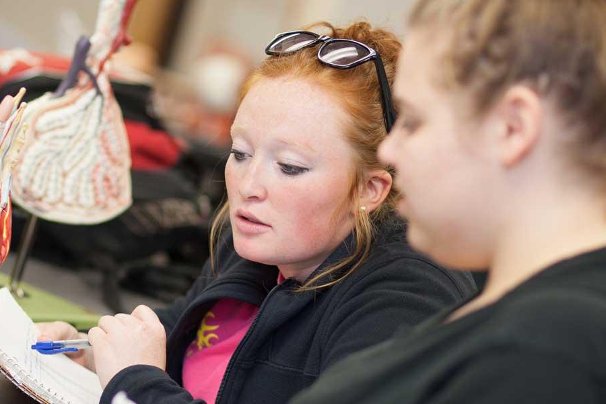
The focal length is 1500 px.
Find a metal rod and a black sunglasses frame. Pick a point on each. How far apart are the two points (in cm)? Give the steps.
Metal rod: pixel (23, 256), depth ≈ 187.9 cm
Black sunglasses frame: pixel (343, 67), depth ≈ 149.9 cm
Offset across the image ≈ 42.4 cm
Depth offset = 187.9 - 149.9 = 38.0 cm
Distance = √(offset across the image² + depth offset²) = √(42.4² + 38.0²) = 56.9 cm
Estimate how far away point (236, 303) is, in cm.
159.5
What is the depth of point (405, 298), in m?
1.39
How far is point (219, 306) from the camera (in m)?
1.60
